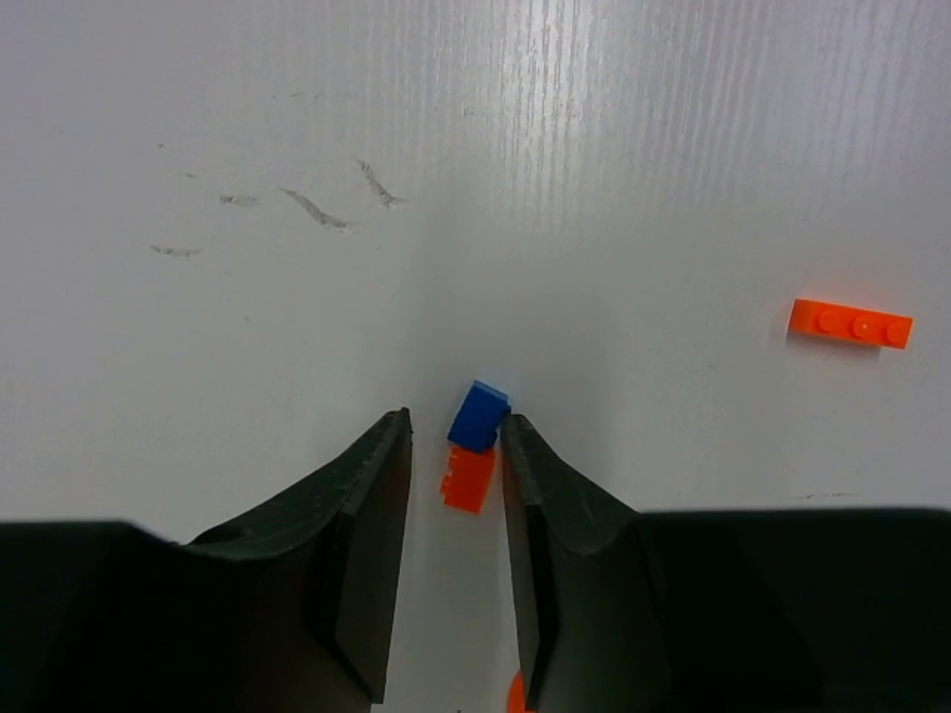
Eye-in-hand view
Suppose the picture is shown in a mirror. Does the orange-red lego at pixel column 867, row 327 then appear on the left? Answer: yes
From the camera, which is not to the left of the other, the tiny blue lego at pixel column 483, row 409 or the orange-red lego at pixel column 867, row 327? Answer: the orange-red lego
